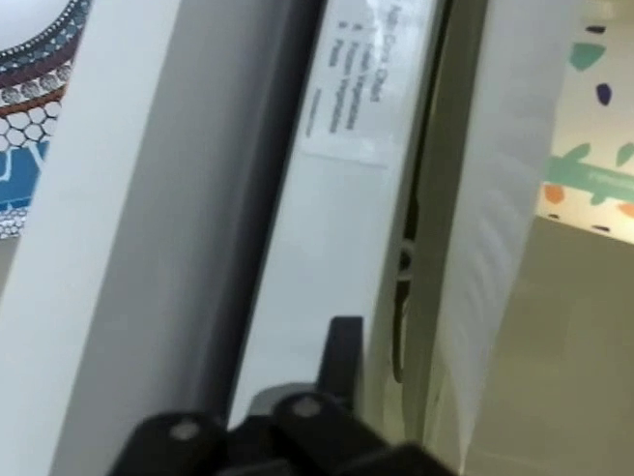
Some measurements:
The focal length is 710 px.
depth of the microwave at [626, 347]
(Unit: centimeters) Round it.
46 cm
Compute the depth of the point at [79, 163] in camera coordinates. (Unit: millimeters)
146 mm
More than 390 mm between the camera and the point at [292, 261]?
no
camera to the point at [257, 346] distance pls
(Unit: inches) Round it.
7 in
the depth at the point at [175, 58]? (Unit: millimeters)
154 mm
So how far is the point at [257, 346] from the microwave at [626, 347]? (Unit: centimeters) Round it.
37 cm
